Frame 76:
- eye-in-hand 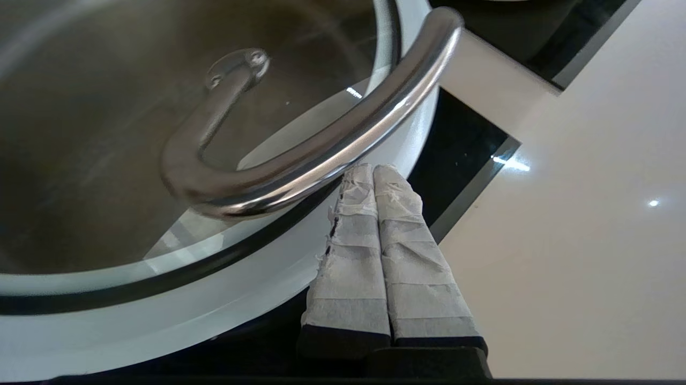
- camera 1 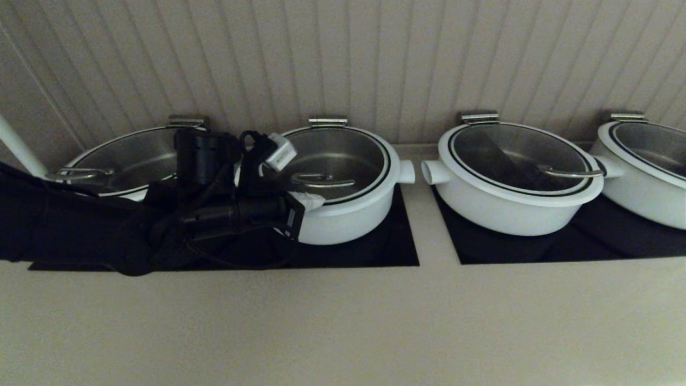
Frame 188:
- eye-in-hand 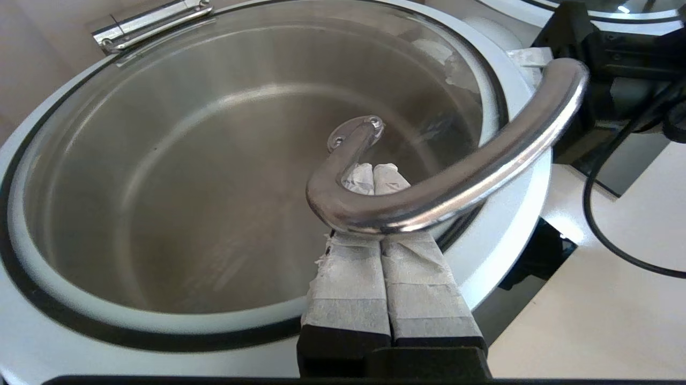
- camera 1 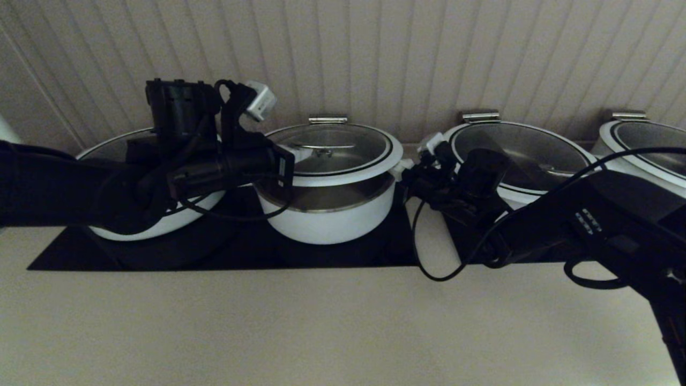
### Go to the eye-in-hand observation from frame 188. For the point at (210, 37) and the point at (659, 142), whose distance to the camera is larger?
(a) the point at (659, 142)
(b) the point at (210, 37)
a

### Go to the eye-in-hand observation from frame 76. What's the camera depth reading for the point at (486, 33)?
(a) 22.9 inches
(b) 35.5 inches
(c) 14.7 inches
c

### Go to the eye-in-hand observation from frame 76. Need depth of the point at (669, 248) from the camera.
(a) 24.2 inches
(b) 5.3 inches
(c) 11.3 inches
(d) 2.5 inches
c

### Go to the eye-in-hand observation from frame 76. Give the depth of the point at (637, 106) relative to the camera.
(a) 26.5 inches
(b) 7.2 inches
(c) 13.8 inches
c

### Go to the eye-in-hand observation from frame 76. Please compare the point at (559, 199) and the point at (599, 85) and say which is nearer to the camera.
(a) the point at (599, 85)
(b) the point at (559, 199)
b

